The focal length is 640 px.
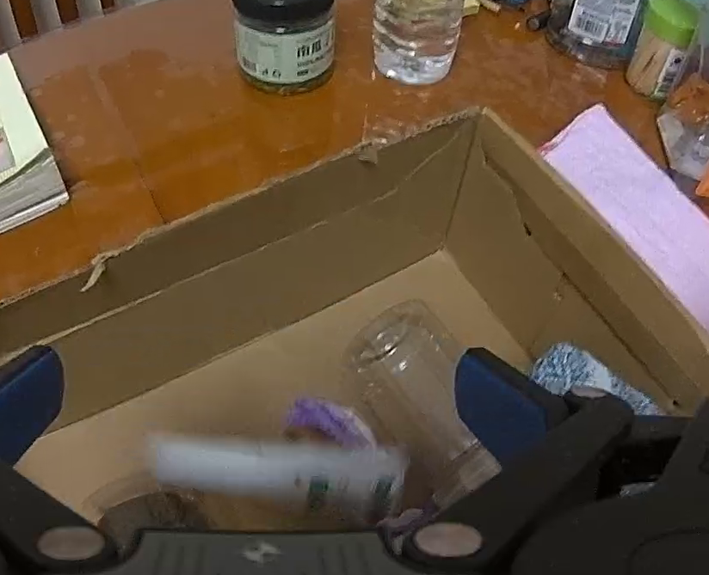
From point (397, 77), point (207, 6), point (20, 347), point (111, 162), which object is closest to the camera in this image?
point (20, 347)

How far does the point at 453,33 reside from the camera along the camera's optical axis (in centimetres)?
42.4

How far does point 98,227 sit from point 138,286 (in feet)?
0.461

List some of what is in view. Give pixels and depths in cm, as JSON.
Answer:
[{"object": "cardboard box", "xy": [285, 218], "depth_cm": 26.8}]

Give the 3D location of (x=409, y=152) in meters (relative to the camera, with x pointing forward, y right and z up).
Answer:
(0.277, 0.025, 0.059)

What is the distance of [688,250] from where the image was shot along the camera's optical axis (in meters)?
0.380

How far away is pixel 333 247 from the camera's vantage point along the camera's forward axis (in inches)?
11.93

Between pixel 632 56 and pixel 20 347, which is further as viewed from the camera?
pixel 632 56

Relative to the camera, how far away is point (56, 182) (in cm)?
35.4

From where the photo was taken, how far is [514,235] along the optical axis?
0.300 m

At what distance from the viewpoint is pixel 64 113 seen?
41.6 cm

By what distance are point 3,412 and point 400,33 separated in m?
0.383

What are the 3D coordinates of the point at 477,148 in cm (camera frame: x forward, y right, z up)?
(29.4, 5.9, 6.4)

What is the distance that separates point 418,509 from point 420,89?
297 mm

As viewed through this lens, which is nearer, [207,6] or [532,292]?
[532,292]

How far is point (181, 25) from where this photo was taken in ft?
1.570

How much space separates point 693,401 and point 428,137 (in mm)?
162

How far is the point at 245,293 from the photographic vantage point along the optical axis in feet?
0.957
